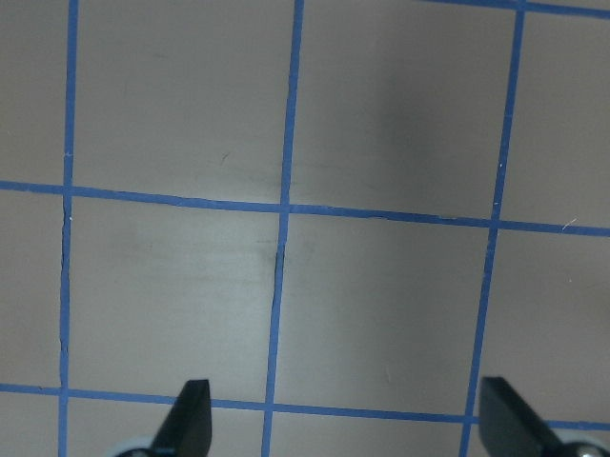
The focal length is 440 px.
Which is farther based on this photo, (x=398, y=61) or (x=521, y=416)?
(x=398, y=61)

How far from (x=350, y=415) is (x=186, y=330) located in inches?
8.65

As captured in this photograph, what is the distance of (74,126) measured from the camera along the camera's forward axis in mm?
481

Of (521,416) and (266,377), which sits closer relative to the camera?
(521,416)

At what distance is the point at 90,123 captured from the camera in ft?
1.578

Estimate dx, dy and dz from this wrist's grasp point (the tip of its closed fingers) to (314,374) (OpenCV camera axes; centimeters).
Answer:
(-0.6, 11.5, 36.1)

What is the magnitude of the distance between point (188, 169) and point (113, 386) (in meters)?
0.269

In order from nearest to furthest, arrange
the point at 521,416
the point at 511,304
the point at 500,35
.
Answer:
the point at 521,416, the point at 500,35, the point at 511,304

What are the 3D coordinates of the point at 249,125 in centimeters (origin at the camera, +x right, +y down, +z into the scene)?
(-6.6, -11.3, 48.5)

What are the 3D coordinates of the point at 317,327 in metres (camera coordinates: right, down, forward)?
(0.010, 0.116, 0.514)

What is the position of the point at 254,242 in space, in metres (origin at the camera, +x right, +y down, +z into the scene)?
(-0.062, 0.017, 0.501)

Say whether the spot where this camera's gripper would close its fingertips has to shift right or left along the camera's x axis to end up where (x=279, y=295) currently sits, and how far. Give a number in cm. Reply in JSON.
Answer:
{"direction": "left", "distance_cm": 4.6}

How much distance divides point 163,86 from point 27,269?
0.851 ft

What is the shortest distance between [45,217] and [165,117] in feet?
0.578

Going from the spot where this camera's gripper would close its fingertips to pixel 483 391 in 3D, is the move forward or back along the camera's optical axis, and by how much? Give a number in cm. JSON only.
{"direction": "back", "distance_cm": 1.9}

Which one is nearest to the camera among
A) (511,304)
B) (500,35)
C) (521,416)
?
(521,416)

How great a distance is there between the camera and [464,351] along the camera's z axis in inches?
20.56

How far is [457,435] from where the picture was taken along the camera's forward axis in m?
0.535

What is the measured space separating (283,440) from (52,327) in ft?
0.987

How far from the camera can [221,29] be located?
47.3cm

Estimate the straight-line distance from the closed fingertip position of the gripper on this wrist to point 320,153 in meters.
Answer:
0.359

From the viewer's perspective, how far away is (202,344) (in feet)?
1.684

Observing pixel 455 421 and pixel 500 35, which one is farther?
pixel 455 421

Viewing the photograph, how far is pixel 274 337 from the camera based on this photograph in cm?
51.5

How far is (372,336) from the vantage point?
517mm

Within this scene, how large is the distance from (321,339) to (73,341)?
287 millimetres

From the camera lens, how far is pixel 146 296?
505 mm
